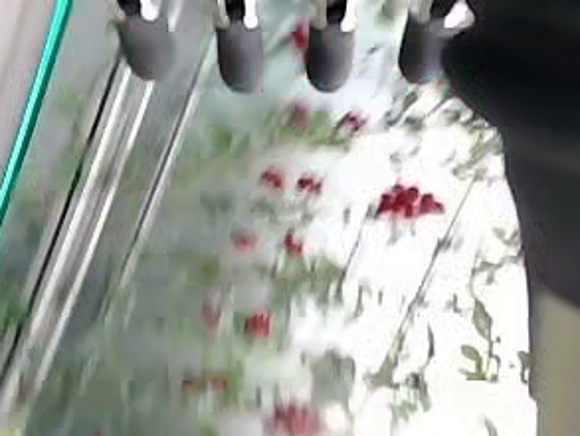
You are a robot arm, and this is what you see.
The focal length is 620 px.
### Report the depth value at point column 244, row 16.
0.169 m

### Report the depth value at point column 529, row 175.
0.069 m

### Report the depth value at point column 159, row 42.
0.161 m

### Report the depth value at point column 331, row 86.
0.180 m

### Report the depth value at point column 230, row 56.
0.182 m

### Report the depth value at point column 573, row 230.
0.068 m

